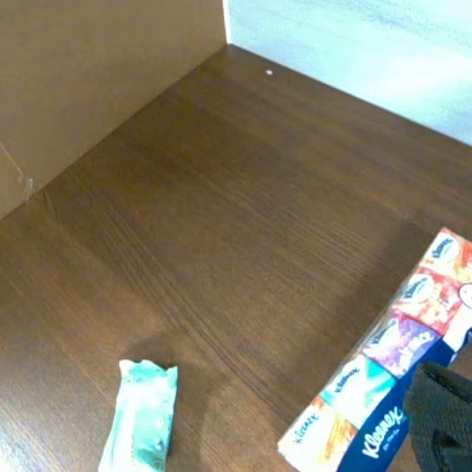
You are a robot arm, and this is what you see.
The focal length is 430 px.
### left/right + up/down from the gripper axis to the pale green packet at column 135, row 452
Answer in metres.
0.056 left / 0.256 down

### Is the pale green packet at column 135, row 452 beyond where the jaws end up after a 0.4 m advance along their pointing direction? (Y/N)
N

